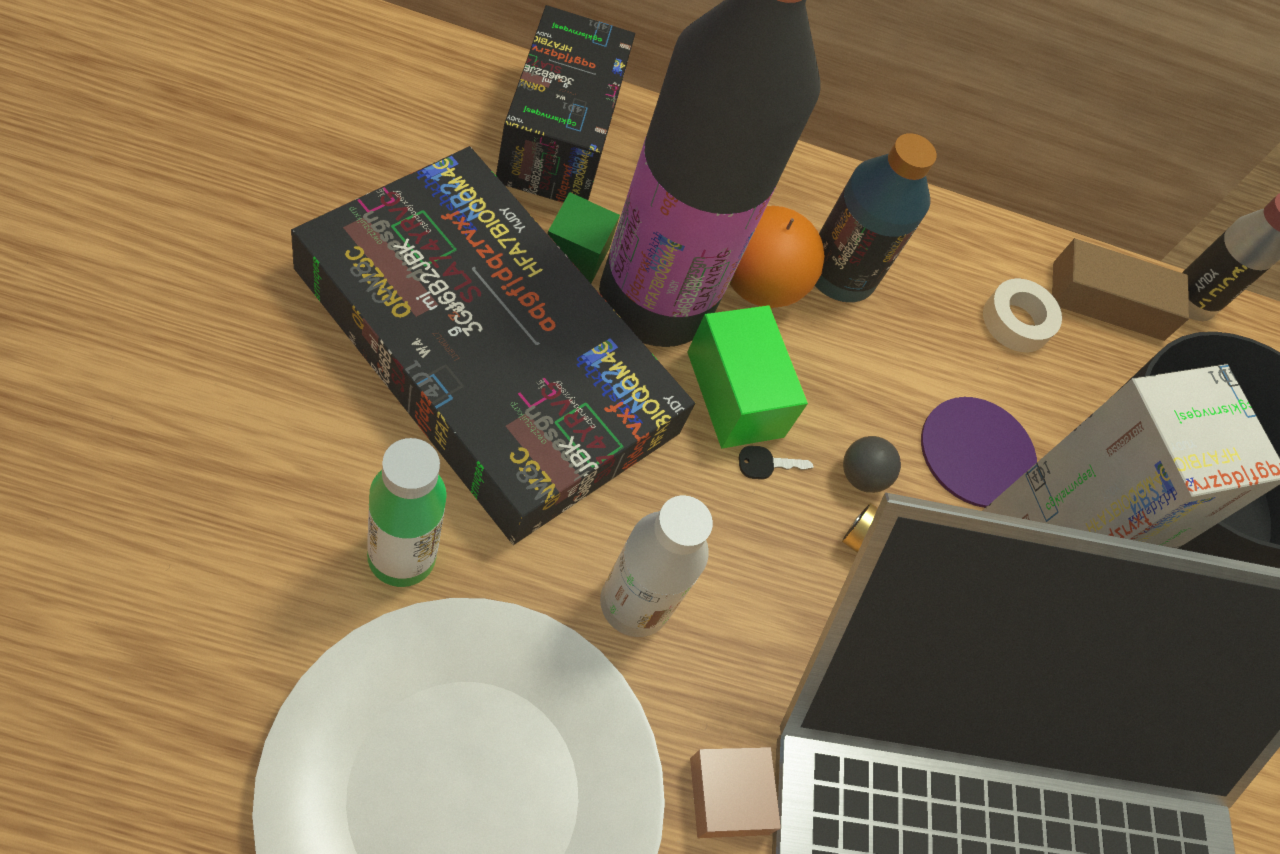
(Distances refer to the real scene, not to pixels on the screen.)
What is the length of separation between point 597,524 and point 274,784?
25.4 cm

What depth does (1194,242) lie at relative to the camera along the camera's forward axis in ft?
6.833

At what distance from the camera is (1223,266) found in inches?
36.64

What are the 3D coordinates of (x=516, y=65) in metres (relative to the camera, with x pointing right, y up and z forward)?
(-0.100, 0.294, 0.953)

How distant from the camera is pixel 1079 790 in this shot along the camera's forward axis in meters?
0.746

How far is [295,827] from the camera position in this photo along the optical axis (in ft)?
2.093

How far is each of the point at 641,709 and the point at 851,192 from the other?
0.390 m

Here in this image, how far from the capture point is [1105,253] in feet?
3.106

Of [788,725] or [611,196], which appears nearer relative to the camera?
[788,725]

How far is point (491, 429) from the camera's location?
2.426 feet

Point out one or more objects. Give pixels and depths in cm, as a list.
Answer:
- ball (871, 464): 80.1 cm

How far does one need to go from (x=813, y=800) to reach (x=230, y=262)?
52.5 cm

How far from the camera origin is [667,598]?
68.3 centimetres

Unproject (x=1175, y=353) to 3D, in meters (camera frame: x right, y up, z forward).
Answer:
(0.392, 0.054, 0.857)

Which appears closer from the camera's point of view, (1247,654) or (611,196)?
(1247,654)

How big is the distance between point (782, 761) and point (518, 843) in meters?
0.166

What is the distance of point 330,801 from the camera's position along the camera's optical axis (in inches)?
25.70
